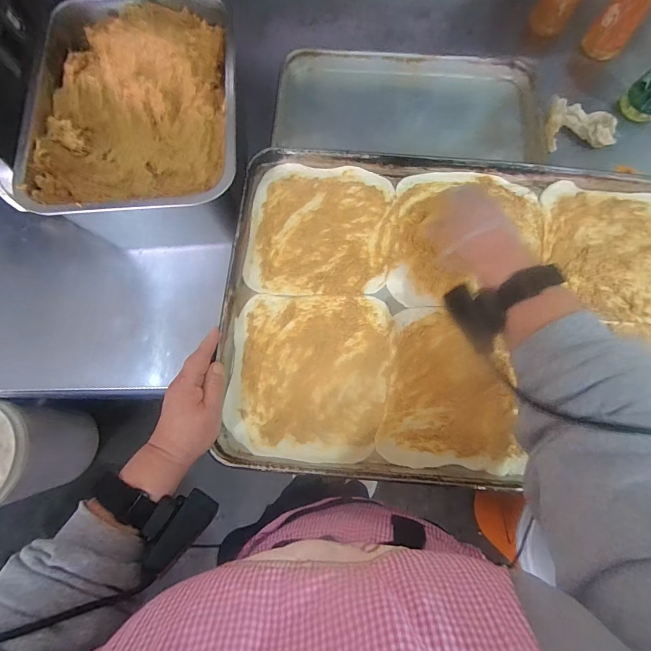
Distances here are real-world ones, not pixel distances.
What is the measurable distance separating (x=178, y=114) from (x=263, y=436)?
1.505ft

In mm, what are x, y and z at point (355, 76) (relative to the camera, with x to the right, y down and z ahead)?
(50, -398, 541)

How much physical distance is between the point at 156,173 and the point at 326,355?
366mm

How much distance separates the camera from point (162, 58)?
46.8 cm

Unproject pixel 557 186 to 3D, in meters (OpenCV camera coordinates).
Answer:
(0.324, -0.194, 0.462)

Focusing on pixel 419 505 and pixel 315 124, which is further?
pixel 419 505

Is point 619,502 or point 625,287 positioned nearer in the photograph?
point 619,502

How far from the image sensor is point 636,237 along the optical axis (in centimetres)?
44.1

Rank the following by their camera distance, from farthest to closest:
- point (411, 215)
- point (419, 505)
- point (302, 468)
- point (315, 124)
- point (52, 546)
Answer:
point (419, 505) → point (315, 124) → point (411, 215) → point (302, 468) → point (52, 546)

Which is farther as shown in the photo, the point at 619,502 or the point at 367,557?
the point at 367,557

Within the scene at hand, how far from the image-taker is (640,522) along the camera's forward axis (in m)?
0.184

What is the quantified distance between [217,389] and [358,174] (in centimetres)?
33.6

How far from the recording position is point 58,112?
48.4 centimetres

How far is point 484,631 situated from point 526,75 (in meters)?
0.702

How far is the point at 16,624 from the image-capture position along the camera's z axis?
10.21 inches

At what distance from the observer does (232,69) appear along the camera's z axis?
0.465 m

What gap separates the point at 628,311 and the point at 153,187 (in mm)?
666

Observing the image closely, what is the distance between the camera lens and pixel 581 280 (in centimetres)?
43.3

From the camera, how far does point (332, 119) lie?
0.537m

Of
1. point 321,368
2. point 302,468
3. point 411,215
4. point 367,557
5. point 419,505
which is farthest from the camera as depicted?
point 419,505

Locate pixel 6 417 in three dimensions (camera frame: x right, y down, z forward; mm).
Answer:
(-840, 241, 956)

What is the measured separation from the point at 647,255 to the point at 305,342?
0.464 m

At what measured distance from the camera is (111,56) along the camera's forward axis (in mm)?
480
